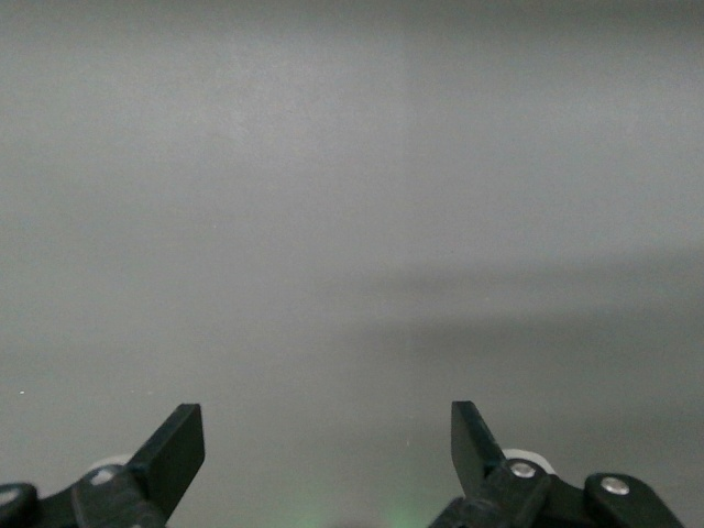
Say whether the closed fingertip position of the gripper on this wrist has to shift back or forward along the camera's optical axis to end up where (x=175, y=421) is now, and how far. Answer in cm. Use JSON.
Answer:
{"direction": "back", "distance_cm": 2.9}

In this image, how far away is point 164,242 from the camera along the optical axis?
57.2 centimetres

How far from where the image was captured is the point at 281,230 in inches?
22.37

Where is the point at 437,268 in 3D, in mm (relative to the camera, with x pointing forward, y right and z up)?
(579, 111, 0)

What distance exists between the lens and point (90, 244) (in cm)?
57.2

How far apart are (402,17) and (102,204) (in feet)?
1.477

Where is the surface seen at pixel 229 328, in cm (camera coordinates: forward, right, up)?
(59.8, -17.7, -8.4)

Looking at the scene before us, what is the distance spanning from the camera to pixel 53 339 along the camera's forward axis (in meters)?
0.601

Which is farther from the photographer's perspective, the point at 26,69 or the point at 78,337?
the point at 78,337

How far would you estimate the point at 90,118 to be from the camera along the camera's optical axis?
537 mm

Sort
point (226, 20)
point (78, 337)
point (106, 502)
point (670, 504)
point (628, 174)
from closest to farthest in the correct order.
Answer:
1. point (106, 502)
2. point (226, 20)
3. point (628, 174)
4. point (78, 337)
5. point (670, 504)

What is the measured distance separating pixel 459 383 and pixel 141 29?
623 millimetres

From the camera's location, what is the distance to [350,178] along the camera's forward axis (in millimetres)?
553

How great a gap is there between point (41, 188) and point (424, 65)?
520 mm

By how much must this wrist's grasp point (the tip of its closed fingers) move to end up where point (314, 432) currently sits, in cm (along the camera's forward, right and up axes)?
(46.9, -5.1, -18.2)

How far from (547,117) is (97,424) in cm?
76.4

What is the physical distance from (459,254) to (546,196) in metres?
0.136

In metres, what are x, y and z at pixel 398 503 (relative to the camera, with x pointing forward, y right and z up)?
(0.660, 0.068, -0.366)

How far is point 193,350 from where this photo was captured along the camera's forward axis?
60.6 centimetres

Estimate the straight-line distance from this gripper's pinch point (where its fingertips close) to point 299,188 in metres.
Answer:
0.430

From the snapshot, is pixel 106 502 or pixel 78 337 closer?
pixel 106 502

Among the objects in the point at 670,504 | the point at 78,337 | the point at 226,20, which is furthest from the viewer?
the point at 670,504

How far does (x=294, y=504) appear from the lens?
2.169 ft

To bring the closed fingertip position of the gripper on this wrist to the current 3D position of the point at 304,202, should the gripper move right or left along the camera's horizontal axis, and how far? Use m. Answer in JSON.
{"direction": "left", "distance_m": 0.057}

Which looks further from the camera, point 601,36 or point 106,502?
point 601,36

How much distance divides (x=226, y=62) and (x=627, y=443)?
2.561ft

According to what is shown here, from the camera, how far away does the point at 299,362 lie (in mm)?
609
